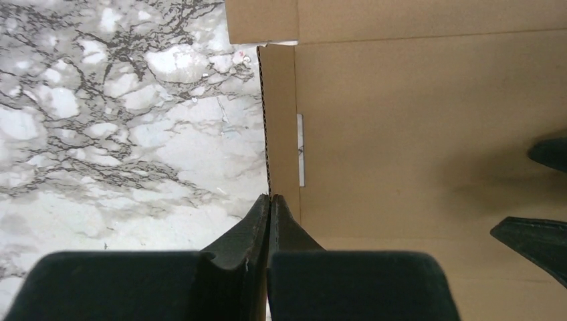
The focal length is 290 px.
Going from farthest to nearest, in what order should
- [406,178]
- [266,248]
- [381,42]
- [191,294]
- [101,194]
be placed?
1. [101,194]
2. [406,178]
3. [381,42]
4. [266,248]
5. [191,294]

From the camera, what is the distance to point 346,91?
0.17 m

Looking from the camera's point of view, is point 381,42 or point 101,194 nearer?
point 381,42

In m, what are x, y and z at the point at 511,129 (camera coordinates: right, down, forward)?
(0.133, -0.020, 0.168)

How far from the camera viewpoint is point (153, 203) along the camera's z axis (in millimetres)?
218

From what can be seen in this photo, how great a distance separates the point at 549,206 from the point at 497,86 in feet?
0.28

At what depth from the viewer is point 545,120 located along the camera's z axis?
0.541 feet

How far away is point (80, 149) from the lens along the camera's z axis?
210mm

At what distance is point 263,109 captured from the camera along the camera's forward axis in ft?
0.49

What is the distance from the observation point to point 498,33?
15.4cm

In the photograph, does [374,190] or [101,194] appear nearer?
[374,190]

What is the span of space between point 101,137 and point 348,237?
7.46 inches

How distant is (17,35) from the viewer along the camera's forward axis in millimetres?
188

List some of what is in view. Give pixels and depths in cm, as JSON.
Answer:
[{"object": "slit", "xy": [300, 150], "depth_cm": 18.8}]

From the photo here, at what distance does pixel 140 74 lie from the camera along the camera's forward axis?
0.19 meters

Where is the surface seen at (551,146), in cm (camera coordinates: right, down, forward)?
(14.8, -1.0, 16.0)

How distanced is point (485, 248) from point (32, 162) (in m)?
0.34

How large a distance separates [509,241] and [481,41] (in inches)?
4.18
